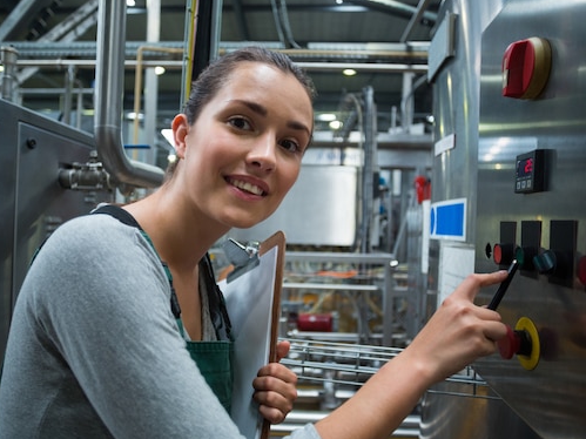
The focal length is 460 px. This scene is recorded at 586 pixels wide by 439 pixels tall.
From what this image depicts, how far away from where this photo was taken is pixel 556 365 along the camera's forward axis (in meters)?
0.57

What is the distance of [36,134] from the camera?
1478 mm

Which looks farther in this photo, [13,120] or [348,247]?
[348,247]

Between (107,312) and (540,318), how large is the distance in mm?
535

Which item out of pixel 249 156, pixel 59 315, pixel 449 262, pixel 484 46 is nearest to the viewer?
pixel 59 315

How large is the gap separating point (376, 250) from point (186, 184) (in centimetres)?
342

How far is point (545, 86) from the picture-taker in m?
0.61

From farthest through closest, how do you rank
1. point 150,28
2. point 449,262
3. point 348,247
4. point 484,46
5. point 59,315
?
point 348,247
point 150,28
point 449,262
point 484,46
point 59,315

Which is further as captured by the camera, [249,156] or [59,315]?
[249,156]

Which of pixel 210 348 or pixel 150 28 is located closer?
pixel 210 348

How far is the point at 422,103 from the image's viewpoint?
7.31m

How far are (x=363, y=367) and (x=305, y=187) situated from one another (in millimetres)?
2319

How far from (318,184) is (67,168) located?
1.82 m

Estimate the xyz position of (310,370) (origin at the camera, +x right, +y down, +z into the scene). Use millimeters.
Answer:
(92, 799, 2433)

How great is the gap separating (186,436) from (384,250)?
4.55 metres

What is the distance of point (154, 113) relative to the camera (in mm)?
2834

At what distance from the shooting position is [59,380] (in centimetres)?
57

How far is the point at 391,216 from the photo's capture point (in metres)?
4.81

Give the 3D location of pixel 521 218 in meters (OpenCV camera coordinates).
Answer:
(0.33, 0.00, 0.67)

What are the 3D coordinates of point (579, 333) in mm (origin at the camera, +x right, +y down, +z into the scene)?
(321, 128, 526)

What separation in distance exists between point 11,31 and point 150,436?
2605 millimetres

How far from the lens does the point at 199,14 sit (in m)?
1.44

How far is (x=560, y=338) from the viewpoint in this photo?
561mm
